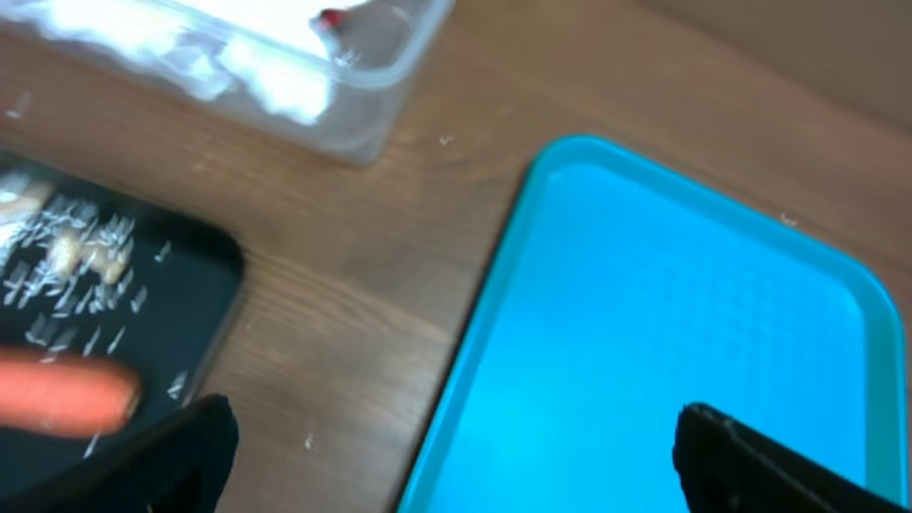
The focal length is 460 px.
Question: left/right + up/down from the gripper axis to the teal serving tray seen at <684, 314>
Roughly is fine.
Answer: 16 centimeters to the right / 11 centimeters down

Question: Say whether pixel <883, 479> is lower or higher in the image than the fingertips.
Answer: Lower

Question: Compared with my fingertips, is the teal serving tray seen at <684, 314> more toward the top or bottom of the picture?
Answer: Top

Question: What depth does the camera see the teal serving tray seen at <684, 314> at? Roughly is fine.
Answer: About 33 centimeters

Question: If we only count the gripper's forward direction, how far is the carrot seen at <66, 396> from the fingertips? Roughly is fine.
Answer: About 9 centimeters

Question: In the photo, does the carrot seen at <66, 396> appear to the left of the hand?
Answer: Yep

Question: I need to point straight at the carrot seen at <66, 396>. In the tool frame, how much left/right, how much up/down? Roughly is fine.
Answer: 18 centimeters to the left / 8 centimeters down

